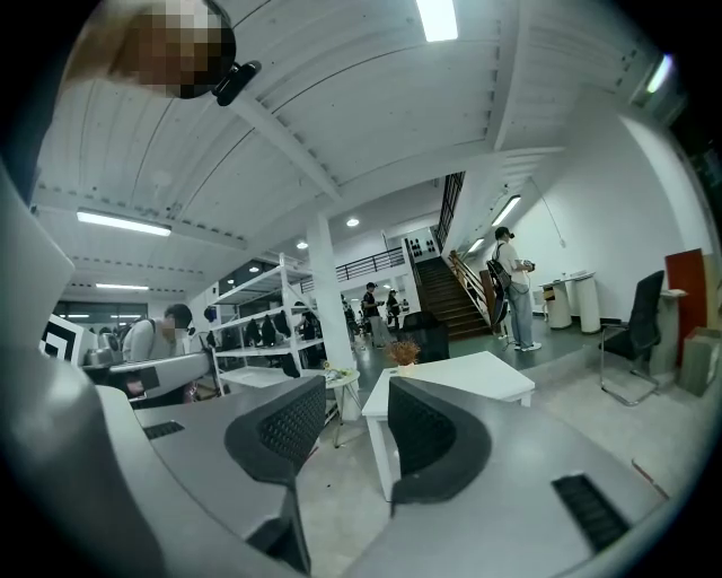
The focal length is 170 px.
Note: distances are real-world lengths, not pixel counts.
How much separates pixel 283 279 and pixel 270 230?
1302 millimetres

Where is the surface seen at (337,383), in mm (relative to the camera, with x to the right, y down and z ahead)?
(-174, 782, 1393)

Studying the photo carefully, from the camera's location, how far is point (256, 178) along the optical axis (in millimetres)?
1511

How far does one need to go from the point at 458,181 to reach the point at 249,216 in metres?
3.853

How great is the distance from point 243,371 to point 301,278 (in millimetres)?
1857

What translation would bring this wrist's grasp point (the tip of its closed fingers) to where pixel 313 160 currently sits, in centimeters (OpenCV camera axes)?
(-44.4, -139.6, 133.3)

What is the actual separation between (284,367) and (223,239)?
2229 millimetres

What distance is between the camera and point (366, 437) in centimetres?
142.6

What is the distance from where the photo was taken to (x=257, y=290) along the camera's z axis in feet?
7.268

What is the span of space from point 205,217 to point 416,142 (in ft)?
9.091

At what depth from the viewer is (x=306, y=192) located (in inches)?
76.78

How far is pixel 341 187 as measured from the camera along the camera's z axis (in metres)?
1.948

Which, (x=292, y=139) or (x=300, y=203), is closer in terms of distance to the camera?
(x=292, y=139)

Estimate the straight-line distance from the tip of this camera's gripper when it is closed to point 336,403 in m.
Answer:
2.265

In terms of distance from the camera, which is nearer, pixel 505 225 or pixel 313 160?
pixel 313 160

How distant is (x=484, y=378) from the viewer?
2.392 ft

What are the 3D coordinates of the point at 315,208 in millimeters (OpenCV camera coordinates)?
(-559, -1127, 2076)

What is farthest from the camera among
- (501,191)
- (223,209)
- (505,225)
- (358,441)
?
(505,225)

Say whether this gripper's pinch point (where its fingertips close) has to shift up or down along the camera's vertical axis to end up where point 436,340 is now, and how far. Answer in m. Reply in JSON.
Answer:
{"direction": "down", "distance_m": 0.398}

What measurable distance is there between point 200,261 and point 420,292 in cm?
443.5

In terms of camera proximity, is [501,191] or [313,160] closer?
[313,160]

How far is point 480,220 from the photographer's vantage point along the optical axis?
3.370 meters

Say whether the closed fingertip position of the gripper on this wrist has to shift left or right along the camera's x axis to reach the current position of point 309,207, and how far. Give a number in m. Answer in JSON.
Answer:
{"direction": "left", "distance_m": 0.641}

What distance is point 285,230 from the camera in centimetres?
225.2

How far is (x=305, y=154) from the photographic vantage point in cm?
132.0

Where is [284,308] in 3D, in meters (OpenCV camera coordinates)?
(-0.705, 0.143, 1.577)

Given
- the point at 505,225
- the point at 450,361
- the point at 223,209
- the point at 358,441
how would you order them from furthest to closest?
1. the point at 505,225
2. the point at 223,209
3. the point at 358,441
4. the point at 450,361
